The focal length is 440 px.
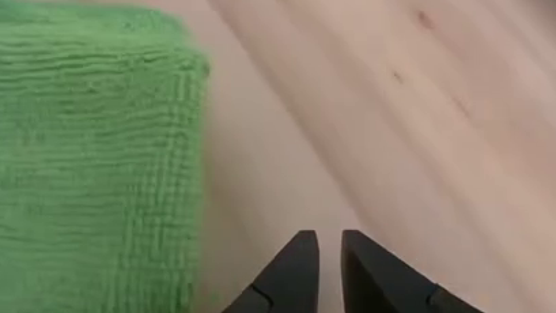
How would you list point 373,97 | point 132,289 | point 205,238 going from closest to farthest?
1. point 132,289
2. point 205,238
3. point 373,97

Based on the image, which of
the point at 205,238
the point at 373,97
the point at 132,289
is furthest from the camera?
the point at 373,97

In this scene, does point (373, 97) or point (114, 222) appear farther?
point (373, 97)

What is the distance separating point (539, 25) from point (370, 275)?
14.7 centimetres

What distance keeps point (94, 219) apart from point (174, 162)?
0.022m

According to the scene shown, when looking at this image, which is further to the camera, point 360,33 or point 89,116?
point 360,33

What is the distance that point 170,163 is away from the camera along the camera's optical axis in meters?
0.105

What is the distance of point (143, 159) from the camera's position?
0.344 feet

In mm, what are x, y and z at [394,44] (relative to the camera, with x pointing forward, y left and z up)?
(158, -42, 40)

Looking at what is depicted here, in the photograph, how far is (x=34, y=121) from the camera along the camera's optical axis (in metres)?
0.107

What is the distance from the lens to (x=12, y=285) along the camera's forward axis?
0.319 ft

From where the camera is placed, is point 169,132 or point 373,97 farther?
point 373,97

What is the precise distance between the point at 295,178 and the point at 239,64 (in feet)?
0.142

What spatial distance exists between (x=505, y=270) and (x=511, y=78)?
0.072 m

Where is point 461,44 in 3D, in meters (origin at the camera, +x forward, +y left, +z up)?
(0.162, -0.068, 0.042)

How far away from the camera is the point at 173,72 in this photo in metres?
0.110

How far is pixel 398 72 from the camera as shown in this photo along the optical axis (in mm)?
153

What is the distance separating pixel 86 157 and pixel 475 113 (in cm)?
12.2

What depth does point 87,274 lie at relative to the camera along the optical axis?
98mm

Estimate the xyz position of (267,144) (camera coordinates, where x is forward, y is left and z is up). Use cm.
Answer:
(13.4, 0.3, 0.3)

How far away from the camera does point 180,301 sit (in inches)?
3.87

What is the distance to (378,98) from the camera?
147 millimetres

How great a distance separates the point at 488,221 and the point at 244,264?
76 millimetres
